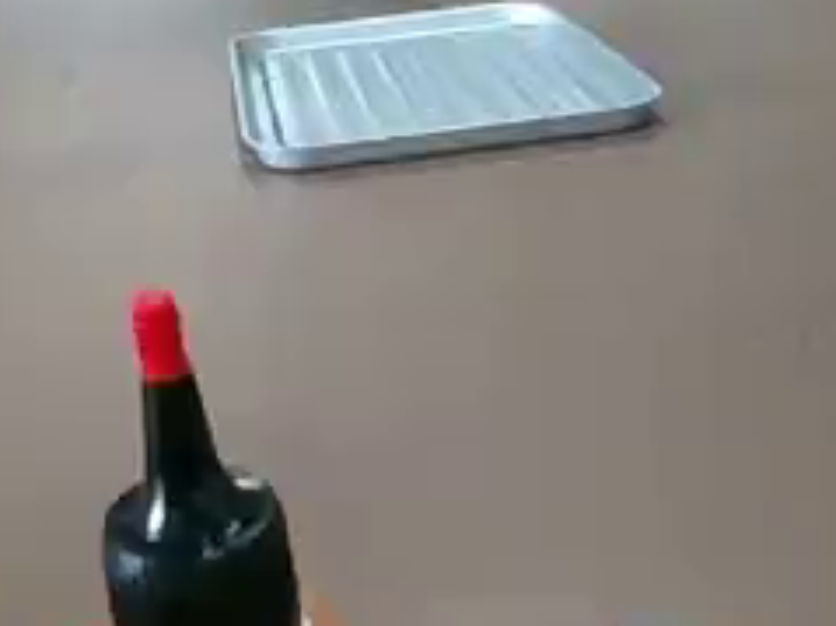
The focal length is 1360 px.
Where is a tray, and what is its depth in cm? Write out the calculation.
Position in the image: (404, 85)
Edge pixels: (236, 107), (621, 58)
Size in the image = sqrt((621 - 236)^2 + (107 - 58)^2) = 388 px
Actual size ≈ 20.1 cm
Distance = focal length * actual size / size in the image = 1360 * 20.1 / 388 = 70.5 cm
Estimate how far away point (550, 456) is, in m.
0.362
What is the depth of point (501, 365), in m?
0.414
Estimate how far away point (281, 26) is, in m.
0.931
